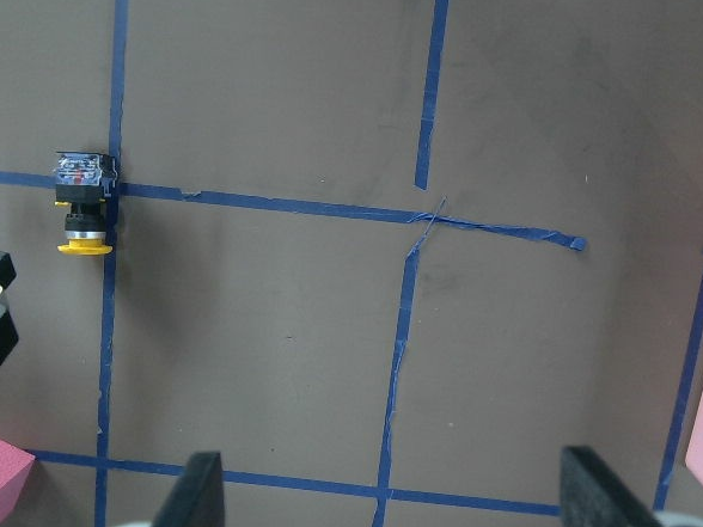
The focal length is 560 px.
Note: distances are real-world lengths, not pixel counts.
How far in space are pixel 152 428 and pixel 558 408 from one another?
13.46 inches

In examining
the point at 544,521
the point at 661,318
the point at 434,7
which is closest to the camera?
the point at 434,7

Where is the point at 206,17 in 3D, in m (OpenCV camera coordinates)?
(-0.110, -0.186, 0.417)

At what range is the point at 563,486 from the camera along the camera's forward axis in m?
0.145

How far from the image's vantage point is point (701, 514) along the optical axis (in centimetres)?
47.5

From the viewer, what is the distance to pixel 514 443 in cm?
46.8

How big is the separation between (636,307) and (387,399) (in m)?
0.214

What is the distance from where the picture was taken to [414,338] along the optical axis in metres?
0.455

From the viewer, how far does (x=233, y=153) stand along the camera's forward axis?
0.433 meters

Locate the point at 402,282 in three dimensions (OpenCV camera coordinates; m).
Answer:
(0.041, 0.015, 0.447)

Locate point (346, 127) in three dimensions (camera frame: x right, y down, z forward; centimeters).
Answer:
(-0.4, -10.5, 42.8)

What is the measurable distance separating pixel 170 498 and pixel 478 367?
367 millimetres

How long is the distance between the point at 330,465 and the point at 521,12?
1.285 ft

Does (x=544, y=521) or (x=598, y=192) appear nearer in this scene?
(x=598, y=192)

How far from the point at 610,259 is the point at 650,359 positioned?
9.1 centimetres

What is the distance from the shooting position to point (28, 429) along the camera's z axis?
0.473m

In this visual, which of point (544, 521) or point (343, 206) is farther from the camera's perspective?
point (544, 521)

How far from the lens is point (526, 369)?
45.7 centimetres

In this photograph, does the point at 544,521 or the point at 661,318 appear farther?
the point at 544,521

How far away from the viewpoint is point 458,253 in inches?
17.44

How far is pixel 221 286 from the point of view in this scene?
45.0 centimetres

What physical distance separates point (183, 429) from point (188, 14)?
334 mm

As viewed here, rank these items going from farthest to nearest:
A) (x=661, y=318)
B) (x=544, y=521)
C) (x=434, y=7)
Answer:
(x=544, y=521) → (x=661, y=318) → (x=434, y=7)
